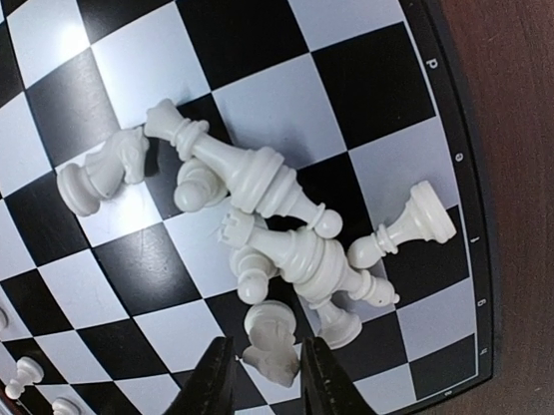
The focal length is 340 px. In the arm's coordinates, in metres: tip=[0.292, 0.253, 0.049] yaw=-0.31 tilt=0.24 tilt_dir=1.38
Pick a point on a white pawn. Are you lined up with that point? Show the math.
White pawn: at (424, 220)
Going straight down, the gripper lands at: (268, 354)
Gap right in the image ≈ 0.045 m
Gap up in the image ≈ 0.040 m
Image right, in the arm's axes = (cos(yaw), sin(yaw)) = (cos(-0.31), sin(-0.31)) = (0.952, -0.305)
Image up, in the arm's axes = (-sin(yaw), cos(yaw)) = (0.305, 0.952)
Move = gap right · image right + gap up · image up = 0.045 · (0.952, -0.305) + 0.040 · (0.305, 0.952) = (0.055, 0.024) m
Target = tip + move = (0.292, 0.253) + (0.055, 0.024) = (0.347, 0.277) m
Length of the move = √(0.055² + 0.024²) = 0.060 m
Lined up (within 0.02 m)? 0.060 ≥ 0.02, so no
